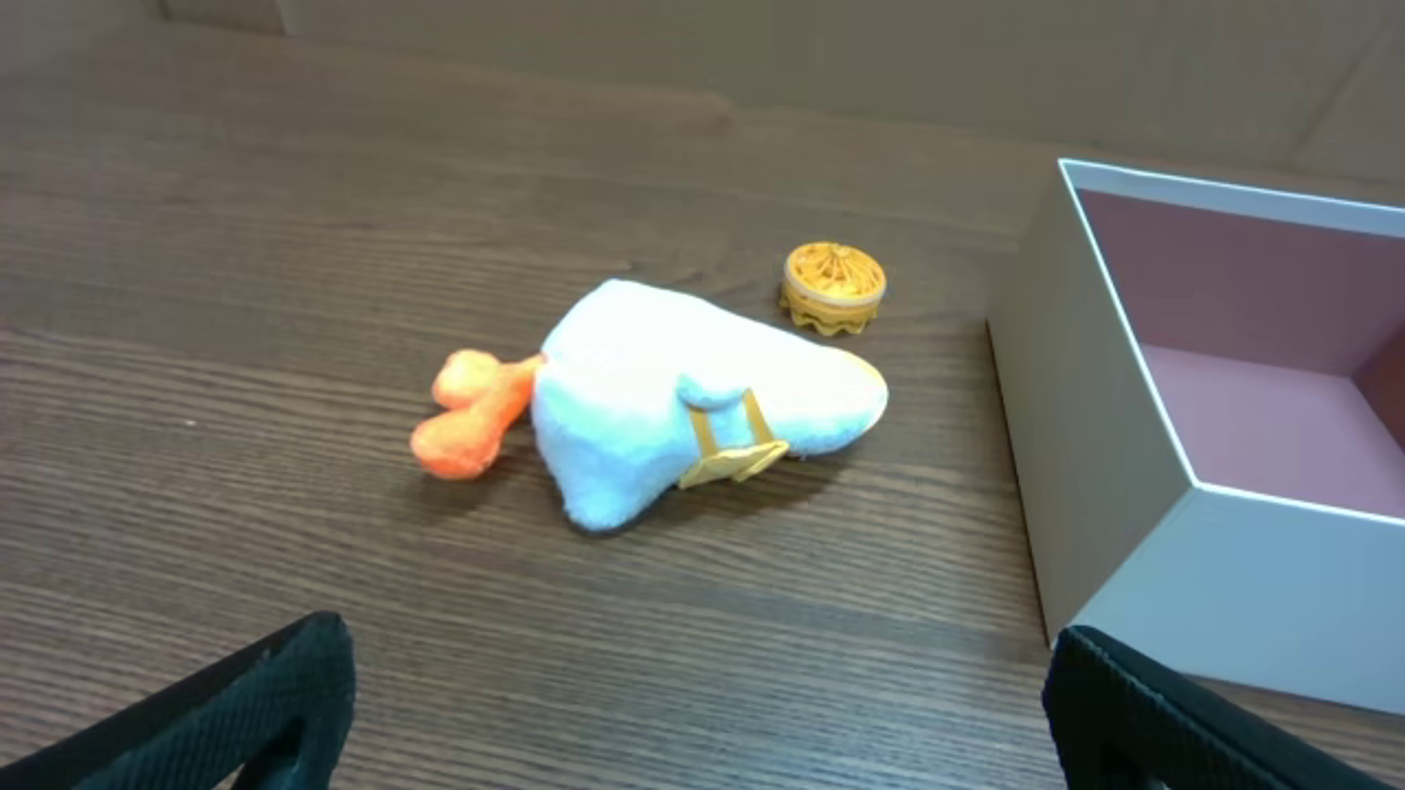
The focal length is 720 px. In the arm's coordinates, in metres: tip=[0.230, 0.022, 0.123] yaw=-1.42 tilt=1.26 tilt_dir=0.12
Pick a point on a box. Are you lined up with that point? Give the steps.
Box: pixel (1197, 310)
Going straight down, the gripper lands: below the picture
Offset right in the picture ≈ 0.259 m
Offset up in the picture ≈ 0.242 m
Picture right, in the arm's axes = (cos(yaw), sin(yaw)) = (cos(-1.42), sin(-1.42)) = (0.150, -0.989)
Picture up, in the arm's axes = (-sin(yaw), cos(yaw)) = (0.989, 0.150)
Move = offset right × picture right + offset up × picture up = 0.259 × (0.150, -0.989) + 0.242 × (0.989, 0.150) = (0.278, -0.220) m
New position = tip + move = (0.230, 0.022) + (0.278, -0.220) = (0.508, -0.198) m
Distance to move = √(0.278² + (-0.220)²) = 0.355 m
Lined up (within 0.02 m)? 0.355 ≥ 0.02, so no
